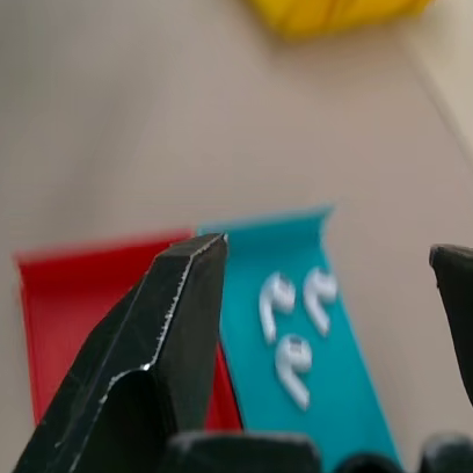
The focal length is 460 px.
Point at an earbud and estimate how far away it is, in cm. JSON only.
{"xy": [278, 292], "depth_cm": 23.0}
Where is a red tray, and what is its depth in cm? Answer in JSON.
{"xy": [70, 286], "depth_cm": 21.0}
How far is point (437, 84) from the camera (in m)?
0.376
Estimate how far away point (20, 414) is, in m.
0.187
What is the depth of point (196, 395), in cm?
7.1
